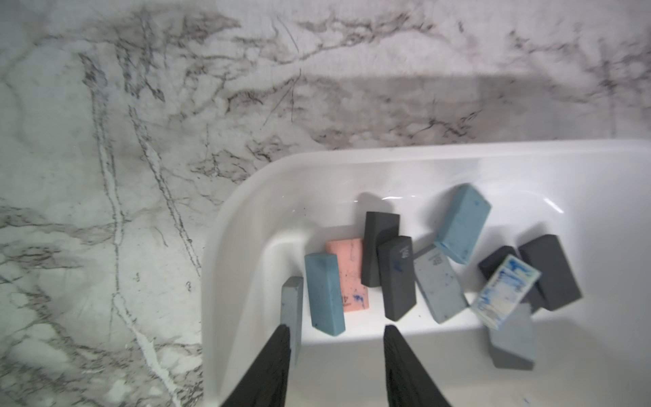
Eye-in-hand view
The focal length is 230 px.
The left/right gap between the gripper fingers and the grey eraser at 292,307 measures 2.5 cm to the left.
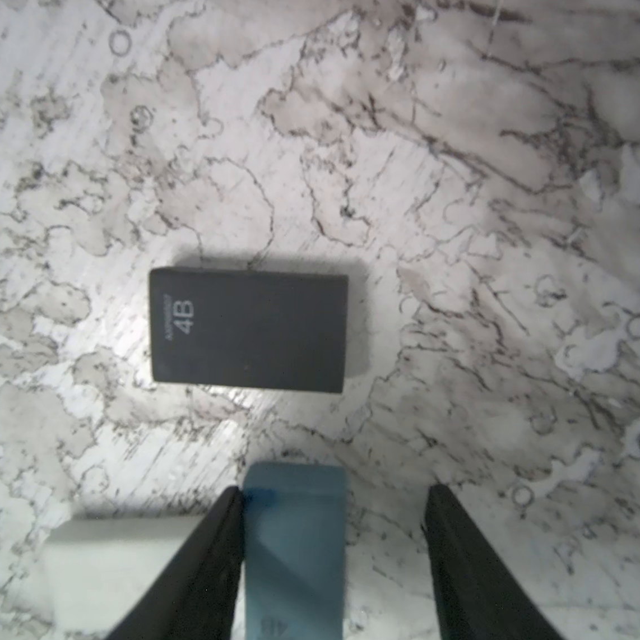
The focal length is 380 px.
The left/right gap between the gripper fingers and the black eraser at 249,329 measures 2.2 cm to the left.
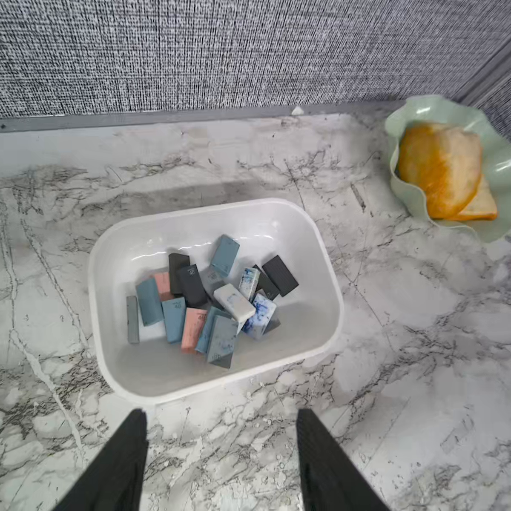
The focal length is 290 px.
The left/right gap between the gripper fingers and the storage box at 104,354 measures 9.4 cm to the left.
